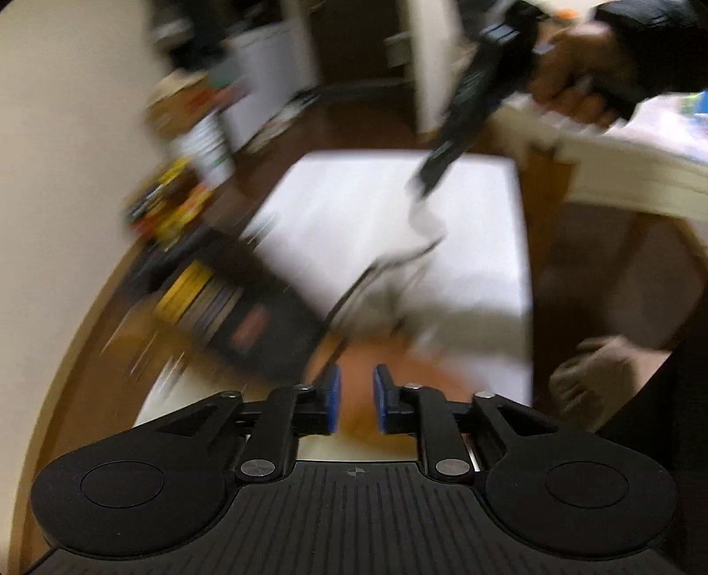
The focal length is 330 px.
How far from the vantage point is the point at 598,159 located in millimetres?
446

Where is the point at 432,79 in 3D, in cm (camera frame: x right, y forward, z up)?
(45.1, 164.5, 125.5)

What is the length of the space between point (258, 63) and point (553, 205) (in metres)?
2.462

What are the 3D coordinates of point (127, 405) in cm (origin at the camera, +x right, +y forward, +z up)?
(-91.0, 104.0, -45.1)

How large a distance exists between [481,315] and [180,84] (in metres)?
2.025

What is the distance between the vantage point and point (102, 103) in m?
1.157

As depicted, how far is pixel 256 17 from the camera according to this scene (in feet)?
6.776

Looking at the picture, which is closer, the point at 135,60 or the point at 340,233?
the point at 340,233

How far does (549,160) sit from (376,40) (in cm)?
300.8

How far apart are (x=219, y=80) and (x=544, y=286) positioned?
93.40 inches

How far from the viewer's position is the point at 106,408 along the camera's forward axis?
1.035 m

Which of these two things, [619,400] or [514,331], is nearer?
[514,331]

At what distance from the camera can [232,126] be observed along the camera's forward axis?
195.1 cm

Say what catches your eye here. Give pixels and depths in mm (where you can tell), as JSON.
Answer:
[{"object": "table", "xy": [354, 199], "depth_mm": 434}, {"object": "orange boot", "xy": [398, 376]}]

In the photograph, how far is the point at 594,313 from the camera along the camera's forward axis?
40.00 inches

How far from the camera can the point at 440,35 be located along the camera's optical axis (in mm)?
1402

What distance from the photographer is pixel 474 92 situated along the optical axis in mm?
202

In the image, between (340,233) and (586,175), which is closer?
(340,233)
